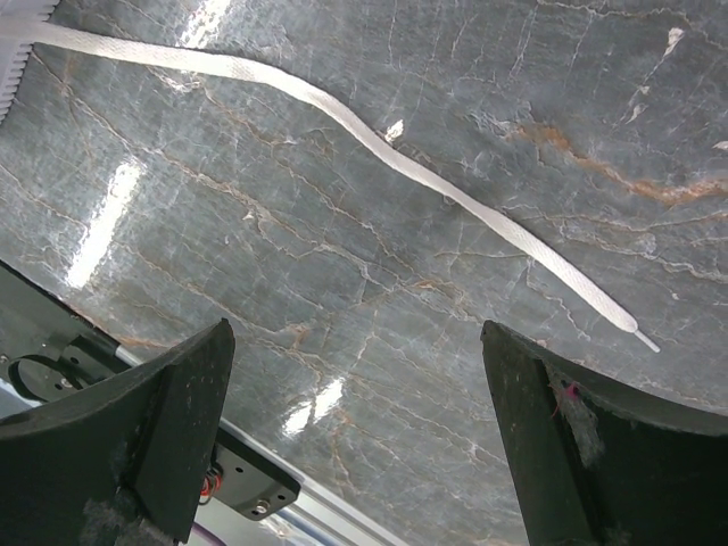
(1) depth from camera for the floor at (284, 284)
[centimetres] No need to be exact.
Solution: 24
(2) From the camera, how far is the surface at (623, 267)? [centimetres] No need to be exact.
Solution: 20
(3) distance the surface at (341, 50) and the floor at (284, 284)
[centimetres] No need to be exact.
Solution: 12
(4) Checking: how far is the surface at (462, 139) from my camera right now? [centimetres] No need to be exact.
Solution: 18
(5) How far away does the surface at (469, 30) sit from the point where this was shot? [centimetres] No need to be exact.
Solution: 16
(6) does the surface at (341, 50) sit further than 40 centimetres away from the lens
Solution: no
